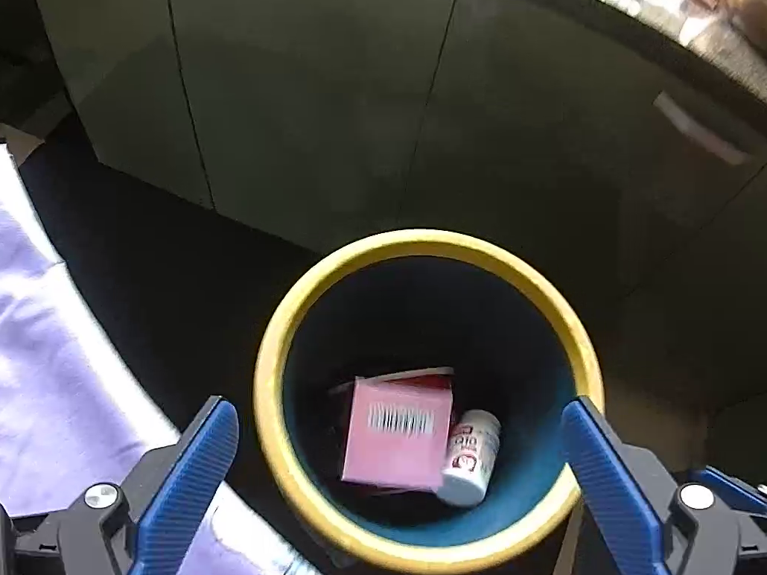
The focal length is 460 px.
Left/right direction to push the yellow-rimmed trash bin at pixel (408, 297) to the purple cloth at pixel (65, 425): left.
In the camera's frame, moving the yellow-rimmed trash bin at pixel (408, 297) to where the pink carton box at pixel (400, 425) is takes 0.007m left, 0.099m down and 0.020m back.
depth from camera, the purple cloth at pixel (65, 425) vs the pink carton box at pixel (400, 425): closer
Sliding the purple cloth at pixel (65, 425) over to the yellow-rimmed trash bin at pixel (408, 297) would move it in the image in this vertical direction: up.
